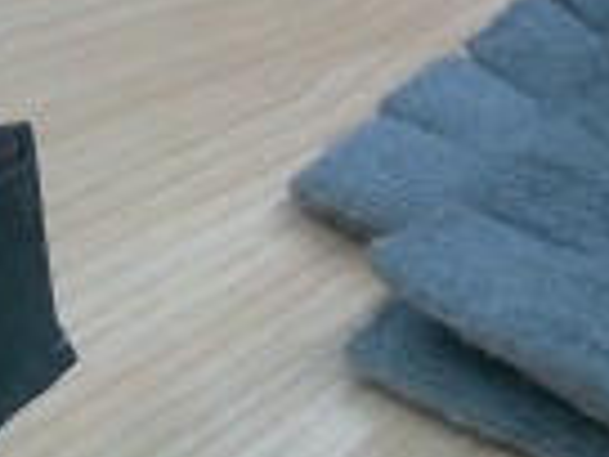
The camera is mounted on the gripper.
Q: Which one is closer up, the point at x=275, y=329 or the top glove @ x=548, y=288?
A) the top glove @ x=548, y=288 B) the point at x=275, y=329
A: A) the top glove @ x=548, y=288
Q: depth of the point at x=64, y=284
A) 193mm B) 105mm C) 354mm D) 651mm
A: A) 193mm
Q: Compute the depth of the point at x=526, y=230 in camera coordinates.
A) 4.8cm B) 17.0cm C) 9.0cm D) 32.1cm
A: B) 17.0cm
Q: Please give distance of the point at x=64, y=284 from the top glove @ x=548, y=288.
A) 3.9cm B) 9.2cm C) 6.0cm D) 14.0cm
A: B) 9.2cm
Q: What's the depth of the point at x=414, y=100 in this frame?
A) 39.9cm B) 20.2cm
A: B) 20.2cm
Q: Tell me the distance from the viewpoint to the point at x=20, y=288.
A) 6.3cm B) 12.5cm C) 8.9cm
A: C) 8.9cm
